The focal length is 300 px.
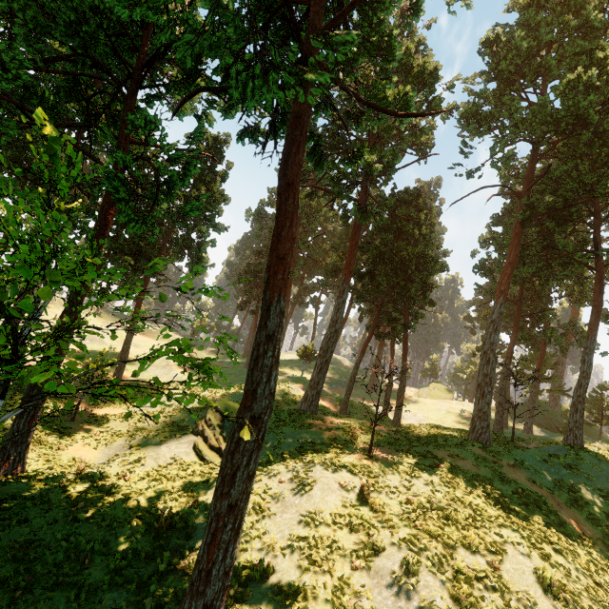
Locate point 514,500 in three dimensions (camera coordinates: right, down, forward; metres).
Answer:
(9.28, 8.65, 13.47)

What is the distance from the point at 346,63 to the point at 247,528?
59.8 ft

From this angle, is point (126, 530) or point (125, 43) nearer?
point (126, 530)

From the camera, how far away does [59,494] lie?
1223 centimetres

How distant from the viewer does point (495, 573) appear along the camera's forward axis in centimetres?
945

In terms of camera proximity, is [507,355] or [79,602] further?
[507,355]

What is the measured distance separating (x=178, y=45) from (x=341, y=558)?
1498 cm

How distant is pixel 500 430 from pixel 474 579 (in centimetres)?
2545

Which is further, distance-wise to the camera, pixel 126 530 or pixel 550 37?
pixel 550 37

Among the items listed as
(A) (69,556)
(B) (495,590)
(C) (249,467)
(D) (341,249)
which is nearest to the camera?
(C) (249,467)

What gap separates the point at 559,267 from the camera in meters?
28.6

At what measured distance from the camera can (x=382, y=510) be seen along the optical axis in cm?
1181

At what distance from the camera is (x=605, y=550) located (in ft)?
43.5

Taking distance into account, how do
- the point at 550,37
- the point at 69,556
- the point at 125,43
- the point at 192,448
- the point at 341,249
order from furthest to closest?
1. the point at 341,249
2. the point at 550,37
3. the point at 125,43
4. the point at 192,448
5. the point at 69,556

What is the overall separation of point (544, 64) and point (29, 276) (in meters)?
32.4

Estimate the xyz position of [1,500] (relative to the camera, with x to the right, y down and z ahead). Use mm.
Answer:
(-11664, 7562, 11719)

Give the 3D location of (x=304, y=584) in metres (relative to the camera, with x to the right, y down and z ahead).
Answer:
(-0.01, 8.13, 8.84)

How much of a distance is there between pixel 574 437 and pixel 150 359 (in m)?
27.1

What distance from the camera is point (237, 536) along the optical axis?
296 inches

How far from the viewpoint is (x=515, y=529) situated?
1127cm

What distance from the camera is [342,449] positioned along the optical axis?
16172 millimetres

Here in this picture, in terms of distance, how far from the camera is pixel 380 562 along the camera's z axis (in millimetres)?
9648

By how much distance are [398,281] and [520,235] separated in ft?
33.0
